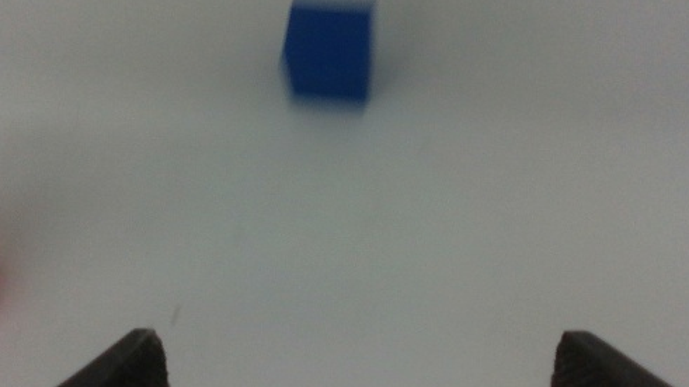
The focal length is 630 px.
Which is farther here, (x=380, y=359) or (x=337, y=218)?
(x=337, y=218)

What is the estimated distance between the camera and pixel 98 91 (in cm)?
41.7

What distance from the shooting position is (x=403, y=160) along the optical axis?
0.391 meters

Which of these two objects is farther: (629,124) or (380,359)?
(629,124)

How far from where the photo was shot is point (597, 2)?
0.438 m

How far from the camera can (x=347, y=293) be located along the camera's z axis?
14.05 inches

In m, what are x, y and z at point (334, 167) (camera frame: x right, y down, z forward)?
(-0.006, -0.016, 0.390)

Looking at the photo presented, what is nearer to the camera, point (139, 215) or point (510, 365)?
point (510, 365)

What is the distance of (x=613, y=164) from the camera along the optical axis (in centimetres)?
38.7

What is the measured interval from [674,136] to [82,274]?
14.23 inches

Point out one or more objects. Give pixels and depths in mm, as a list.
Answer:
- blue cube [330, 48]: 368 mm

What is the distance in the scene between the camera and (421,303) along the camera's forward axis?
13.93 inches

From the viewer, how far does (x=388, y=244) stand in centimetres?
36.9

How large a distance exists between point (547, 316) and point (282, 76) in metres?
0.220

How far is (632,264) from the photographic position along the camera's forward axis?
1.183 feet

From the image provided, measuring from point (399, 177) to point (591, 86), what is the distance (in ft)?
0.449

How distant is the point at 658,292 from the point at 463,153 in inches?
5.17

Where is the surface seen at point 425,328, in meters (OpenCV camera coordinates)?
(0.044, 0.074, 0.348)
